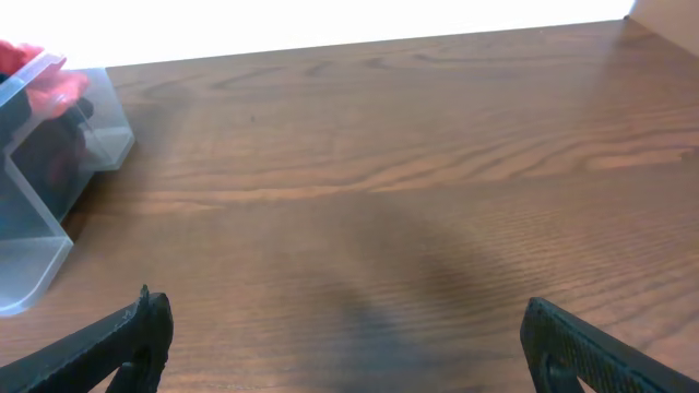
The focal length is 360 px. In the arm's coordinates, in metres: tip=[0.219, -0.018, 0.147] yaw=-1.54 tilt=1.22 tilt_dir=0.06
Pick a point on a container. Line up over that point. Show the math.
Container: pixel (33, 234)
Where the gripper would land: below the image
Gap right in the image ≈ -0.284 m
Gap up in the image ≈ 0.148 m
Image right, in the arm's axes = (cos(yaw), sin(yaw)) = (cos(-1.54), sin(-1.54)) = (0.031, -1.000)
Image up, in the arm's axes = (-sin(yaw), cos(yaw)) = (1.000, 0.031)
Move = gap right × image right + gap up × image up = -0.284 × (0.031, -1.000) + 0.148 × (1.000, 0.031) = (0.139, 0.289) m
Goal = tip + move = (0.219, -0.018) + (0.139, 0.289) = (0.358, 0.271) m
Length of the move = √(0.139² + 0.289²) = 0.321 m
Lined up before moving (within 0.02 m)? 0.321 ≥ 0.02, so no
